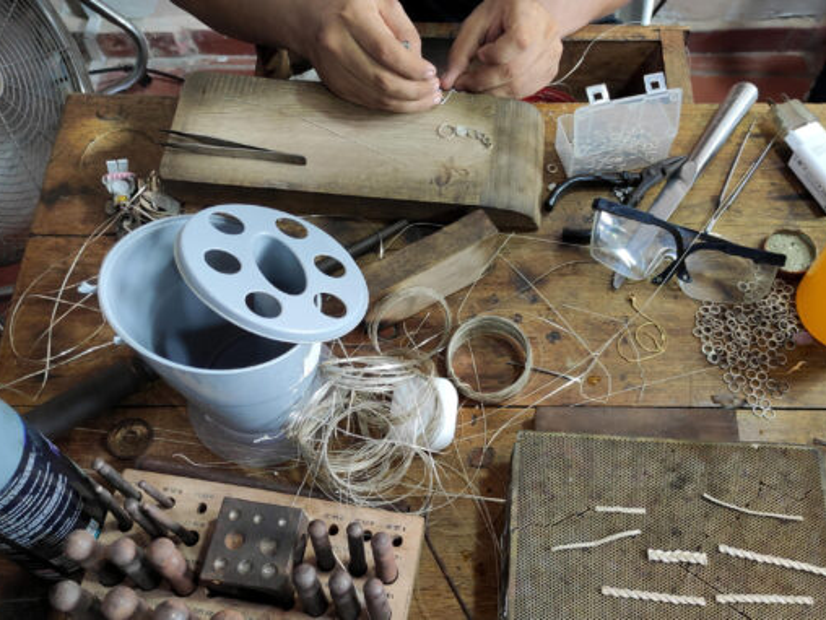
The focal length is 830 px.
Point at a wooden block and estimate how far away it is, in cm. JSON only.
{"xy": [365, 152], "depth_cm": 65.0}
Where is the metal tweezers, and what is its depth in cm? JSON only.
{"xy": [228, 148], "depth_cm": 65.1}
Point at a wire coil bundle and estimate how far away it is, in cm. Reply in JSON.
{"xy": [369, 428], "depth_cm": 58.9}
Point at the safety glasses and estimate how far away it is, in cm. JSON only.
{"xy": [691, 253], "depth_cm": 63.8}
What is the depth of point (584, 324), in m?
0.63
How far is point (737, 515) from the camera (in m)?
0.53
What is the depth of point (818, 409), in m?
0.59
